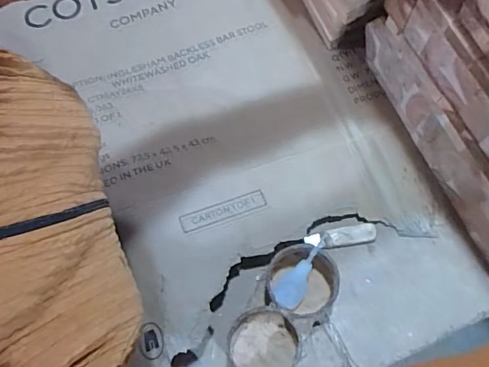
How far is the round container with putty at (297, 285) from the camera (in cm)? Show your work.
Edges: (272, 300), (333, 262)
True span ≈ 8.5 cm
Span in pixels = √((333 - 272)² + (300 - 262)²) = 72 px
Focal length ≈ 460 px
Depth = focal length × true span / span in pixels = 460 × 8.5 / 72 = 54.3 cm
